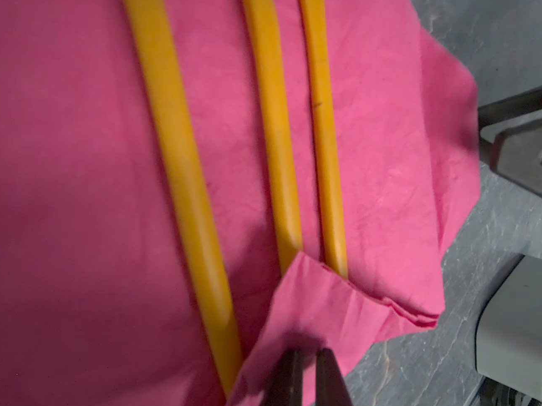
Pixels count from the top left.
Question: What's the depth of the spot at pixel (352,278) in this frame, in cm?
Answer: 10.6cm.

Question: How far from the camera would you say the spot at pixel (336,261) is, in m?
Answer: 0.099m.

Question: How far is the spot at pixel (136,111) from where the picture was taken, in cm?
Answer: 6.6cm.

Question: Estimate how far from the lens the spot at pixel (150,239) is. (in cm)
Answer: 7.2cm.

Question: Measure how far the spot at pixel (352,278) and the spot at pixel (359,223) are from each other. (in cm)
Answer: 2.1cm.

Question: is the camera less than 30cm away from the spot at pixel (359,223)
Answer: Yes.

